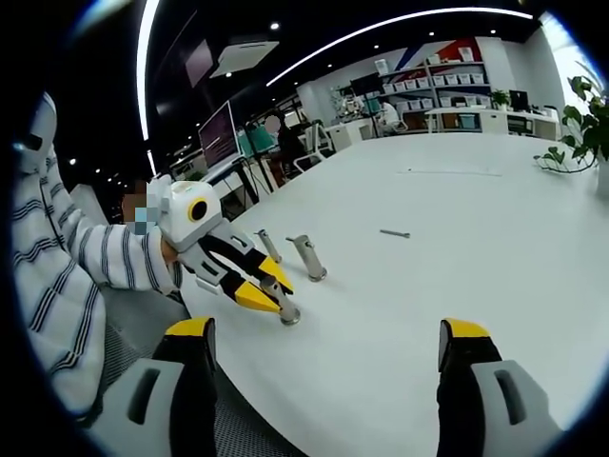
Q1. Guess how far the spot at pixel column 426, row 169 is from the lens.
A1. 46.1 cm

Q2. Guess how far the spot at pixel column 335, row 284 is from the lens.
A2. 25.4 cm

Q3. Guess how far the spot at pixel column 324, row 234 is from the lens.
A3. 36.5 cm

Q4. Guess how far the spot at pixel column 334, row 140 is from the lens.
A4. 334.7 cm

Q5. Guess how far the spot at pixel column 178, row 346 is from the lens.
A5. 6.1 cm

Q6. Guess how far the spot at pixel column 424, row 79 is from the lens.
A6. 327.5 cm

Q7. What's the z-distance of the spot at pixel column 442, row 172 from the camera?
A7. 41.8 cm

